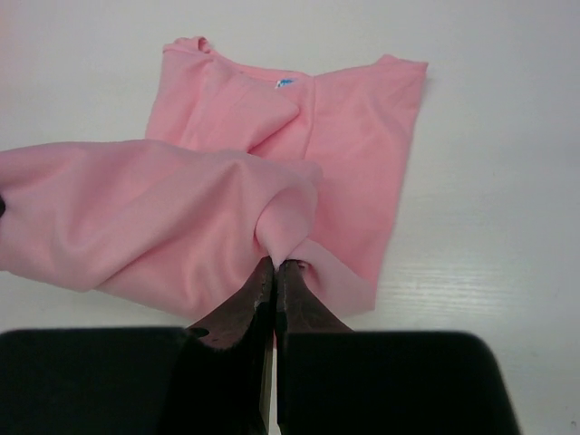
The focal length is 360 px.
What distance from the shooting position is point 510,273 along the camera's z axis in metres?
0.257

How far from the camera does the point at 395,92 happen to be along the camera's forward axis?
298mm

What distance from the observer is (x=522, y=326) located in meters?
0.246

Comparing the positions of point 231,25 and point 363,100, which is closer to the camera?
point 363,100

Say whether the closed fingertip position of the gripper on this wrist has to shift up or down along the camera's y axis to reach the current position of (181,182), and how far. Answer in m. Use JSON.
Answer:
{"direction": "up", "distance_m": 0.035}

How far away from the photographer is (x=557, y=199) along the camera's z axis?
26.5 centimetres

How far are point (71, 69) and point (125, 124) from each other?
0.102 m

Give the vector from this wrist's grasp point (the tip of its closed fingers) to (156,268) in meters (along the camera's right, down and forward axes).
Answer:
(-0.052, 0.001, 0.001)

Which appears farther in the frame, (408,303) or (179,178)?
(408,303)

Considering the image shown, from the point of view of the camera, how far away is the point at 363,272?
0.876 feet

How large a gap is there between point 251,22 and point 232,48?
35 millimetres

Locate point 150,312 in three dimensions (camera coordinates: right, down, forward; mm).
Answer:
(-113, 74, 285)

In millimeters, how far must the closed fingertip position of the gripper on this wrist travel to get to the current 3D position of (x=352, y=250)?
134

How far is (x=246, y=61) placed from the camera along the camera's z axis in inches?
13.33

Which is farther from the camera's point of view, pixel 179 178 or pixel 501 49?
pixel 501 49

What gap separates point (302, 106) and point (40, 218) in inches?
8.54

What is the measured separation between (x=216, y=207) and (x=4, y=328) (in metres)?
0.276

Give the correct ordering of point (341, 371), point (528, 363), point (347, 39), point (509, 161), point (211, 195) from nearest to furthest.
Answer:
point (341, 371) → point (211, 195) → point (528, 363) → point (509, 161) → point (347, 39)

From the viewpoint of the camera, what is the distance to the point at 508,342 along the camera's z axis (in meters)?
0.245

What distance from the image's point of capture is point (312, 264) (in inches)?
5.89

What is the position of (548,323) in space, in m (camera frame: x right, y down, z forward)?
(0.178, 0.072, 0.245)

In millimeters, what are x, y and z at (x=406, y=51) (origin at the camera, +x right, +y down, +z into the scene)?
(102, -151, 318)

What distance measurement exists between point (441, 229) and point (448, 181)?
0.040m

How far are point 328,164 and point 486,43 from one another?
178 mm

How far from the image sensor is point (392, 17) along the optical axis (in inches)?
12.99

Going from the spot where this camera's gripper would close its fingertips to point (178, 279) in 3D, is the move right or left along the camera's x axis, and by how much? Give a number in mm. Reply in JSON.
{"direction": "left", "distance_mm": 43}

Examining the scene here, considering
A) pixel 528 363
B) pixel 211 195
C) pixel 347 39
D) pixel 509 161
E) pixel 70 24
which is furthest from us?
pixel 70 24
